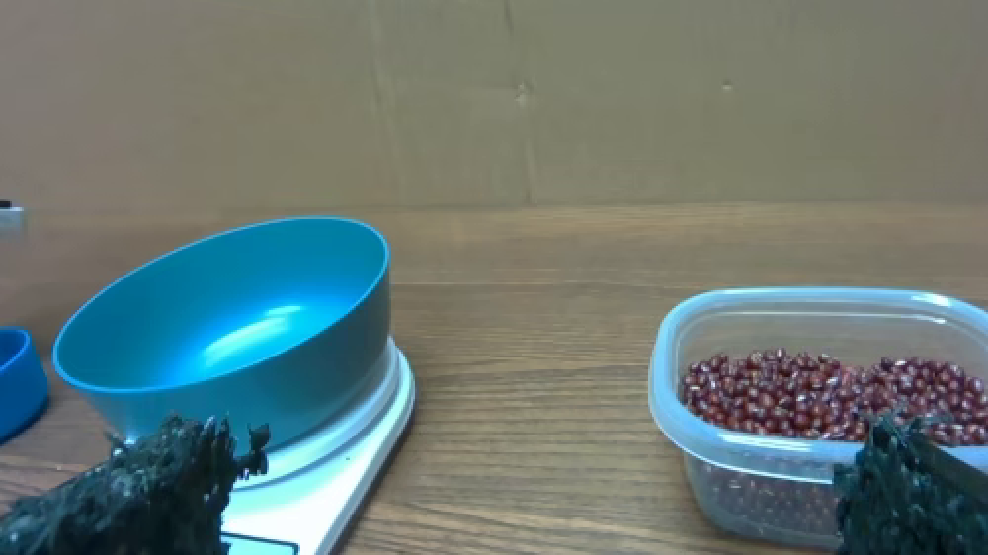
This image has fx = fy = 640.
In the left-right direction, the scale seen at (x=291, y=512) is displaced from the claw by 12 centimetres to the left.
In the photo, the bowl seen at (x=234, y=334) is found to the left of the gripper.
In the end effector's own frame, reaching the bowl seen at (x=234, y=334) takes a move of 20 centimetres to the left, 16 centimetres down and 27 centimetres forward.
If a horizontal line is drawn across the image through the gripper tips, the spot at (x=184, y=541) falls below it.
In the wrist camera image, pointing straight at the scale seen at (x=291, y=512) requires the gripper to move down.
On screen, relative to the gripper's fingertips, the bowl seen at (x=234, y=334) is higher.
